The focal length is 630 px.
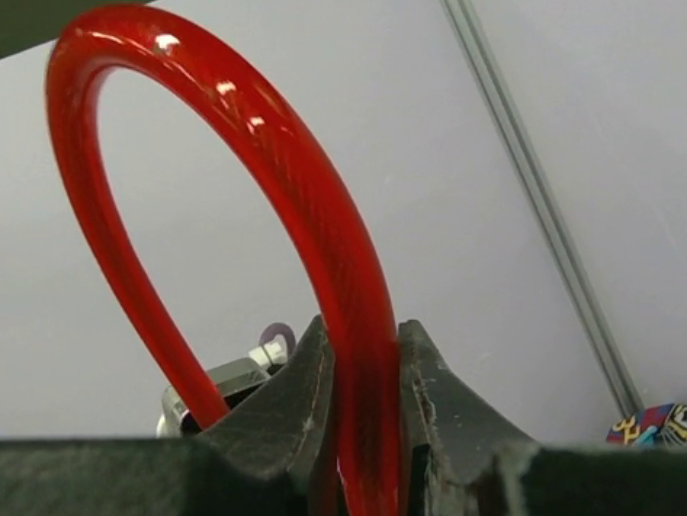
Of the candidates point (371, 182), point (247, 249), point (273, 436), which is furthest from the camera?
point (371, 182)

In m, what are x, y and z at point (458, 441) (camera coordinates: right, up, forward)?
(0.014, -0.022, 0.077)

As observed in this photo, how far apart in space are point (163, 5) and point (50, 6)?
1.438 metres

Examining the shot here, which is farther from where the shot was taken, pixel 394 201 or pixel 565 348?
pixel 565 348

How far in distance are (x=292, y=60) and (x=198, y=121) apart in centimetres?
15.8

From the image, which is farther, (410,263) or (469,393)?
(410,263)

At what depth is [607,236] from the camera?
0.892m

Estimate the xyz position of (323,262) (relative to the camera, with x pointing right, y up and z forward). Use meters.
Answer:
(-0.003, -0.001, 0.111)

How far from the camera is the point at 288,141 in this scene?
0.343 feet

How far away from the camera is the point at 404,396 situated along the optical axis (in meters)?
0.098

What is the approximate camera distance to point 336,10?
0.885m

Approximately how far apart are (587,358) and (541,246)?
20.3 centimetres

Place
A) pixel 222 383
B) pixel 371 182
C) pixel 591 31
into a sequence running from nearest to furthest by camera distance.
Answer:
pixel 222 383 < pixel 591 31 < pixel 371 182

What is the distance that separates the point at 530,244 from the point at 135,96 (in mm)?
613

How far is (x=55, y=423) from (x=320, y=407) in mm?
791

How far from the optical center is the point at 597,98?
0.790 metres

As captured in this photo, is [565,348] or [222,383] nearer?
[222,383]

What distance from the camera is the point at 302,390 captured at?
0.318 ft

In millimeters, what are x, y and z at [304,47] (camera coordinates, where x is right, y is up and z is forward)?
(-54, 292, 872)

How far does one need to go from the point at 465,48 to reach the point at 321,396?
0.927 meters

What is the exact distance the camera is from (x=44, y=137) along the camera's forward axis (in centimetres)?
77.6

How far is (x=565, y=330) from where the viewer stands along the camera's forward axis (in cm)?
100.0

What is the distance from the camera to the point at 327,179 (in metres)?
0.108
